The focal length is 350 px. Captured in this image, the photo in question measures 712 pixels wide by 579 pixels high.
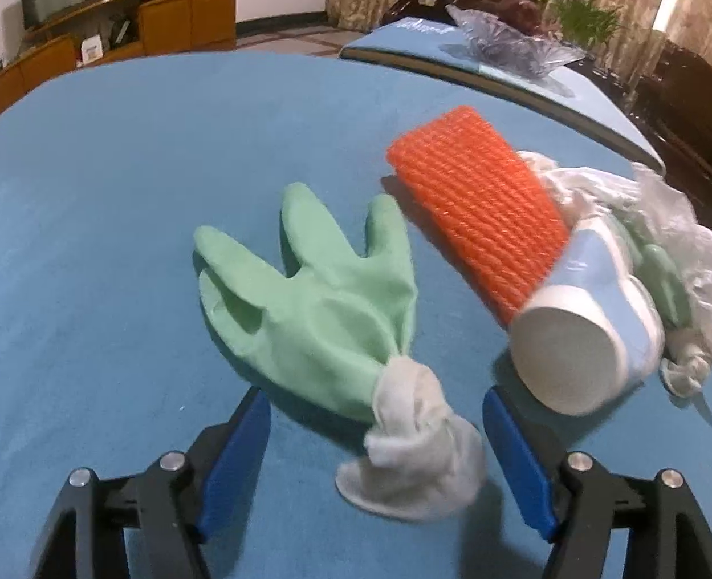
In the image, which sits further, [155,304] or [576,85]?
[576,85]

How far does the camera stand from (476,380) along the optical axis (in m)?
0.137

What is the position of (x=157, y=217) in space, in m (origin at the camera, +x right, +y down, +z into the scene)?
(-0.119, -0.044, 0.183)

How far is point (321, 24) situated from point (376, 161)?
3.911m

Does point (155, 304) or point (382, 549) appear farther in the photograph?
point (155, 304)

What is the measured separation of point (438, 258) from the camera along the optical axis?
0.583 ft

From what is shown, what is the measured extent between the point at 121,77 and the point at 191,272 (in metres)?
0.478

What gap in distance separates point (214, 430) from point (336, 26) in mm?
4036

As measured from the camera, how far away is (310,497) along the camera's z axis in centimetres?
10.5

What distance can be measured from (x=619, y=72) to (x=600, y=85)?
23.69 inches

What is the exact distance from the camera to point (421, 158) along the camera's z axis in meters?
0.192

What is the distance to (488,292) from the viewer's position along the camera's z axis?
159 millimetres

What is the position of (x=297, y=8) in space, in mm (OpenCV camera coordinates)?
(-642, -2859, 2680)

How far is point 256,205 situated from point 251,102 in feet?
0.537

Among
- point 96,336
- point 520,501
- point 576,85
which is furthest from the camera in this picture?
point 576,85

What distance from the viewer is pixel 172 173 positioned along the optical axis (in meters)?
0.210

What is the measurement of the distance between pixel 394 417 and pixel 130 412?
105 mm

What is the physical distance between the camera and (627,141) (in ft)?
1.320

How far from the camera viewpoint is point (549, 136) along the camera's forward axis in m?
0.311

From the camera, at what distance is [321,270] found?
14.4 cm

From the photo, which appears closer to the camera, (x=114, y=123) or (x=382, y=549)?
(x=382, y=549)

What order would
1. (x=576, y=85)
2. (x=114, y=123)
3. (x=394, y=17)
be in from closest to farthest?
(x=114, y=123)
(x=576, y=85)
(x=394, y=17)

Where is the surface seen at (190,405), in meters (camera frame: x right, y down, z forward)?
(-0.065, 0.044, 0.120)
